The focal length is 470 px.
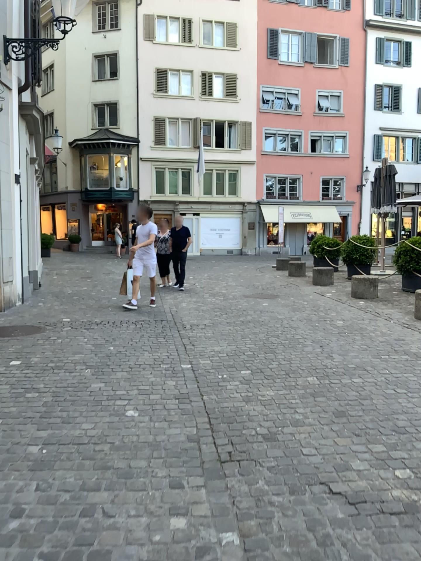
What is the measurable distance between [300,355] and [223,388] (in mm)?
1208

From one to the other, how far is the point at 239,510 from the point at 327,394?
5.36 feet

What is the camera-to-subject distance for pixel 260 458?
264cm

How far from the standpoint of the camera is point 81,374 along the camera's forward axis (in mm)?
4047

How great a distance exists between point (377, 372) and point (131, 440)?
2332mm

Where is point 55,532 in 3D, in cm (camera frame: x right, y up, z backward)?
(-65, -109, -198)

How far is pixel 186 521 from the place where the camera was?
2.08 meters

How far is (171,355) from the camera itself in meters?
4.71

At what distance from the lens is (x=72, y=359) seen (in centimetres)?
447

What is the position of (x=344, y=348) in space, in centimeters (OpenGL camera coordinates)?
(141, -78, -491)

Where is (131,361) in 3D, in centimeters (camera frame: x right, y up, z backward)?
(-74, -83, -446)

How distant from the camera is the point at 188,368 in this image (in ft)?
14.1

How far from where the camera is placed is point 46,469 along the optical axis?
250cm

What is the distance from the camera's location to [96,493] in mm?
2277

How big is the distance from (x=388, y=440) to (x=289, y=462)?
2.21 feet

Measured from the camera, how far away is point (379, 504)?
2.19m

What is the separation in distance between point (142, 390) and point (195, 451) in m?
1.10
